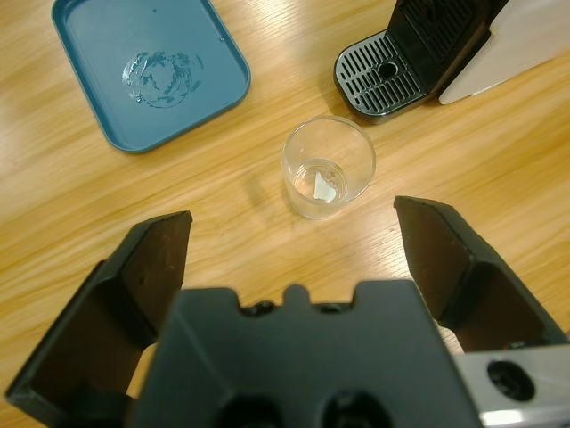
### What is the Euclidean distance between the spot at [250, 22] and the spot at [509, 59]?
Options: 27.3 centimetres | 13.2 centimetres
27.3 centimetres

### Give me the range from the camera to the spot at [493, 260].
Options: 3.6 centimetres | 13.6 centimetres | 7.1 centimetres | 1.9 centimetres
7.1 centimetres

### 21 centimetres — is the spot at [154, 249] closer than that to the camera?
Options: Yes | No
Yes

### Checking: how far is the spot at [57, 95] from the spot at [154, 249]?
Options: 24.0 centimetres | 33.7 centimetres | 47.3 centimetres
33.7 centimetres

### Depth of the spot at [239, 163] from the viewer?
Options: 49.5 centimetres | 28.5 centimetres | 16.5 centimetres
28.5 centimetres

